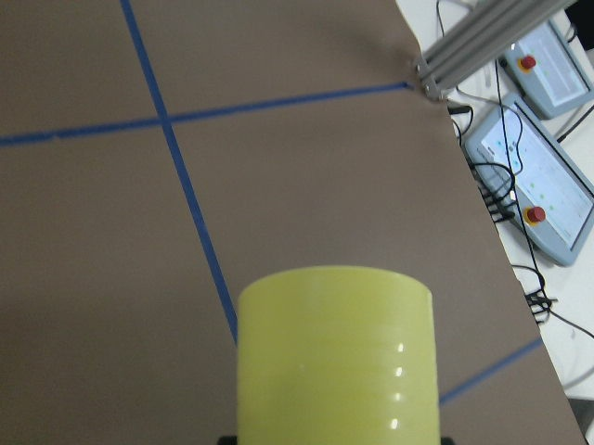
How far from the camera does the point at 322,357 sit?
0.371 ft

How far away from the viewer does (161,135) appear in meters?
0.441

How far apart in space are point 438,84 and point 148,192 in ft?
1.365

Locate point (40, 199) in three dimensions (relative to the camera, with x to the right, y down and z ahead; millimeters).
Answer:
(-228, -19, 378)

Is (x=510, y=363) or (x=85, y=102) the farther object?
(x=510, y=363)

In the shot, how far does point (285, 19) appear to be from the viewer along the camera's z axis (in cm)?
55.4

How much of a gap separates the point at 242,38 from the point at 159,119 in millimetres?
156

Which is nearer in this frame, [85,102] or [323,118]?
[85,102]

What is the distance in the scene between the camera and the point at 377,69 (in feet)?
1.960

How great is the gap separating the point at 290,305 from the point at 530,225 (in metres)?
0.744

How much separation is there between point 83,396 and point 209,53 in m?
0.372

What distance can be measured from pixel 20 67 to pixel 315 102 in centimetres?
31.2

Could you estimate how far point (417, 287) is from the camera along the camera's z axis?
12.8 cm

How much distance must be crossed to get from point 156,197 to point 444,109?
43.3cm

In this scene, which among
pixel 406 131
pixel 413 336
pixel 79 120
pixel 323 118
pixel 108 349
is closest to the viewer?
pixel 413 336

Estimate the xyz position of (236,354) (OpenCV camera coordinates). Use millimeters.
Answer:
(-59, 128, 412)

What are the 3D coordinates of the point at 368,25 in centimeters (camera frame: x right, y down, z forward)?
(10.2, -28.1, 61.6)

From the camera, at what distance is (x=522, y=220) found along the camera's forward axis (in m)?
0.736

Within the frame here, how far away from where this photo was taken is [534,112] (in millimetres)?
880

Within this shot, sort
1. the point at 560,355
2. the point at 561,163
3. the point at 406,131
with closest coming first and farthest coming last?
1. the point at 406,131
2. the point at 560,355
3. the point at 561,163

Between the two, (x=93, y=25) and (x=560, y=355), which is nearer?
(x=93, y=25)

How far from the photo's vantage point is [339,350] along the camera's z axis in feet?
0.371

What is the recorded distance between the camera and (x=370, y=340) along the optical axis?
115mm
